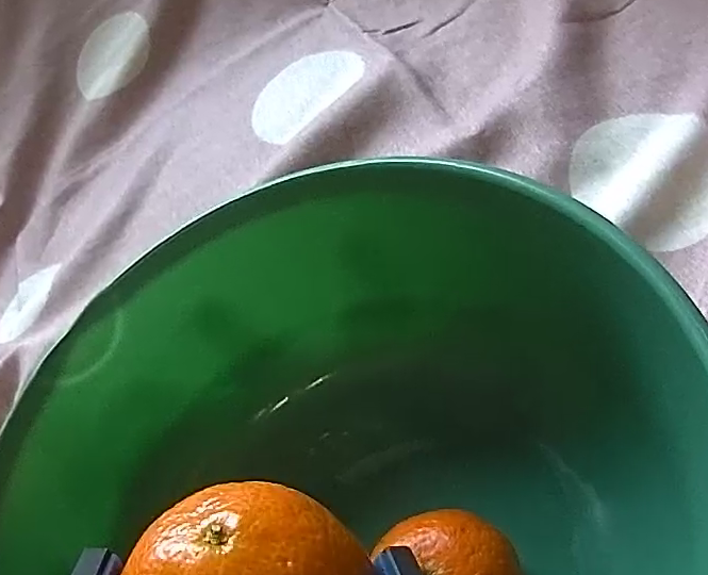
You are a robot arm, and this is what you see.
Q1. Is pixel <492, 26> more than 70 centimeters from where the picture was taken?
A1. no

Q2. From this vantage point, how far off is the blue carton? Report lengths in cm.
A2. not in view

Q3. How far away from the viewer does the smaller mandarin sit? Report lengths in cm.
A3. 14.6

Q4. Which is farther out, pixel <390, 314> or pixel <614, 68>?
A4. pixel <614, 68>

